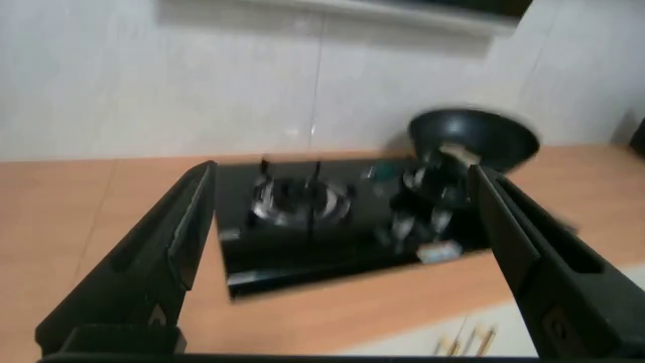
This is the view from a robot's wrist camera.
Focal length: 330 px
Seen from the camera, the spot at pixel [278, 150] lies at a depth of 0.92 meters.
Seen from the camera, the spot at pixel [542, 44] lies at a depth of 0.95 meters.
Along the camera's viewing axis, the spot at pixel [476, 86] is 0.98 meters out.
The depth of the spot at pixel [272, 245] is 0.54 meters.
